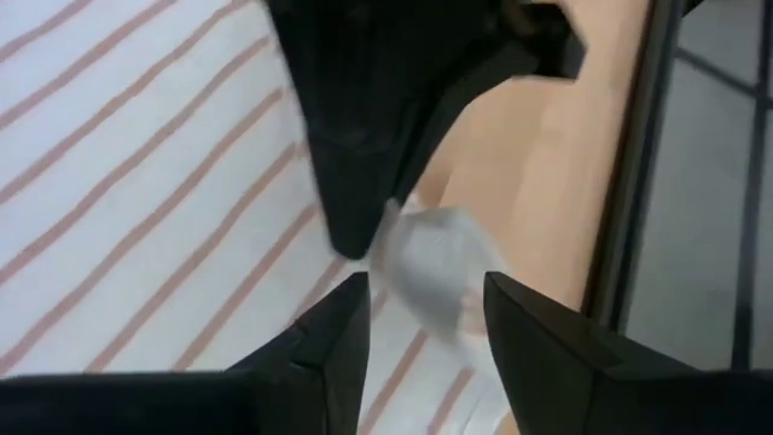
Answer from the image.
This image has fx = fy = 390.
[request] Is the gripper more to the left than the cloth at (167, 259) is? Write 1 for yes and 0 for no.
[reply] 0
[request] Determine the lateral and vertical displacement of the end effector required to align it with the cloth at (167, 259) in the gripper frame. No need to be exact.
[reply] 13 cm left / 4 cm down
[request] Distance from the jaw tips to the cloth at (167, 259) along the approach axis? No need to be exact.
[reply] around 9 cm
